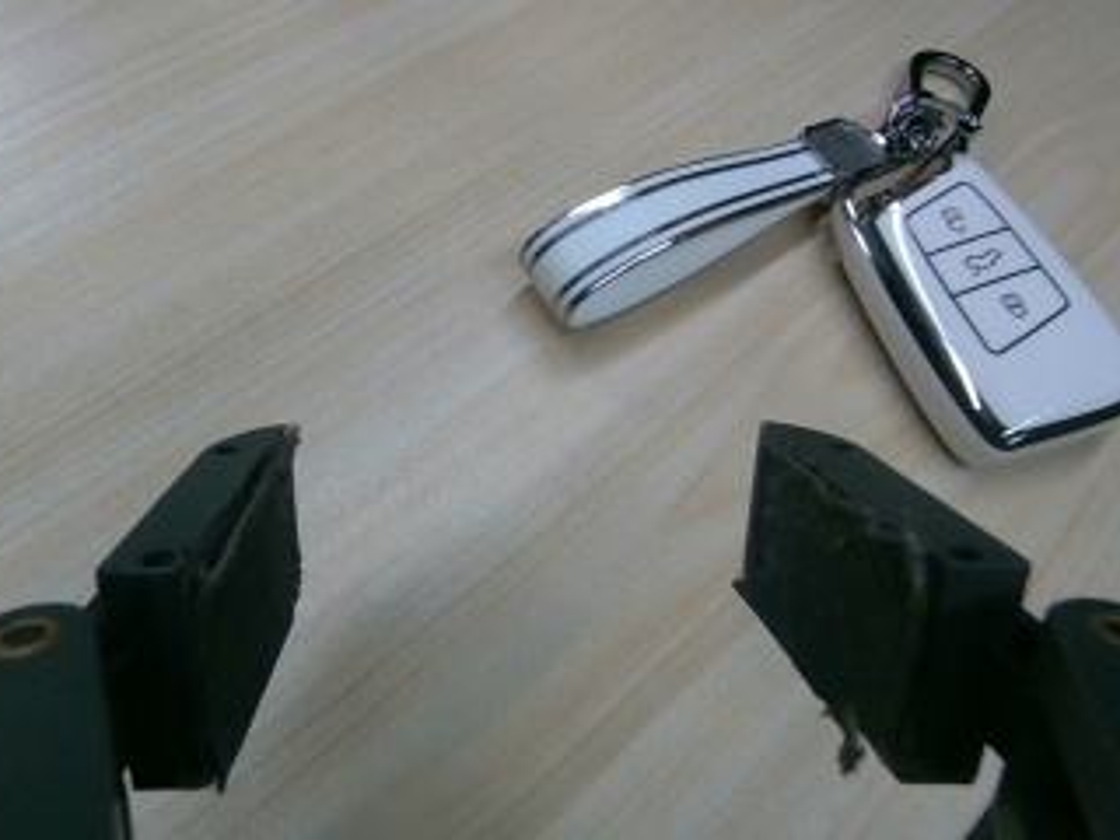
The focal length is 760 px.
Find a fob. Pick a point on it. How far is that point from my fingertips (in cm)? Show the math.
Where the fingertips would meet: pixel (530, 470), depth ≈ 11.4 cm
Fob: pixel (1013, 358), depth ≈ 14.3 cm
Forward = object depth - fingertip depth = 14.3 - 11.4 = 2.9 cm
Right of the fingertips ≈ 9.4 cm
Down from the fingertips ≈ -1.9 cm
Total distance = √(forward² + right² + down²) = √(2.9² + 9.4² + (-1.9)²) = 10.0 cm
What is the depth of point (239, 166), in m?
0.169
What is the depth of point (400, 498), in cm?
13.8
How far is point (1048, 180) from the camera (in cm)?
18.6
